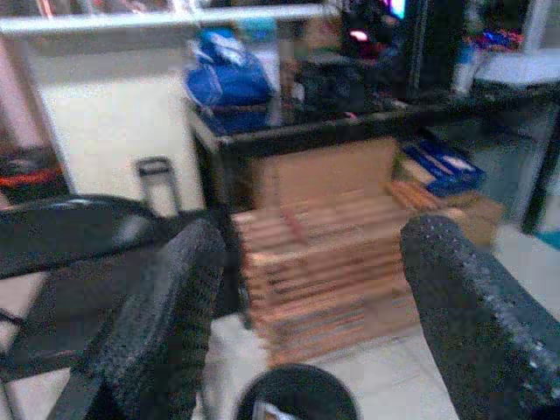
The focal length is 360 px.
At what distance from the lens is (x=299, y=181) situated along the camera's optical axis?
98.3cm

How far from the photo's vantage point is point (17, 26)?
3.248ft

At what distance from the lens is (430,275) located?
8.6 cm

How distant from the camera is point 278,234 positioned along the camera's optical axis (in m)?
0.858

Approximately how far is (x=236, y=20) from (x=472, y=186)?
946mm

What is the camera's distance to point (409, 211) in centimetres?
91.6

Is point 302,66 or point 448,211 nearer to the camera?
point 448,211

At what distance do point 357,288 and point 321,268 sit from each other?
12.9cm

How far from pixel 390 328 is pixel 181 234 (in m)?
1.076

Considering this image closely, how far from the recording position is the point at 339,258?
40.27 inches

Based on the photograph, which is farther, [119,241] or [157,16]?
[157,16]

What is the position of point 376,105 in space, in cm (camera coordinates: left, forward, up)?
(-27.1, 103.7, 30.2)

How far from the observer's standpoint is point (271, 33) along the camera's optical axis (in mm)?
1243

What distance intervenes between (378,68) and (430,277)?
1088 mm

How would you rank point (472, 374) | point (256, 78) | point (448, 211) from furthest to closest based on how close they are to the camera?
point (256, 78) → point (448, 211) → point (472, 374)

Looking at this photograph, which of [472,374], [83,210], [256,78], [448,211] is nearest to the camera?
[472,374]

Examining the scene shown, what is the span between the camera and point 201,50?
44.75 inches

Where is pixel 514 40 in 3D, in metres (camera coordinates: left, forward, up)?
(-0.763, 1.178, 0.559)

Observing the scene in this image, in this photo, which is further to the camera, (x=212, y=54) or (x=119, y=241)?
(x=212, y=54)

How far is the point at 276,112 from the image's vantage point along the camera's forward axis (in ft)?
3.427

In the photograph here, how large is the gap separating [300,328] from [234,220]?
0.381 meters

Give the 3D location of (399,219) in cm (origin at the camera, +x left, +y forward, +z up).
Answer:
(-28.8, 88.9, -2.4)
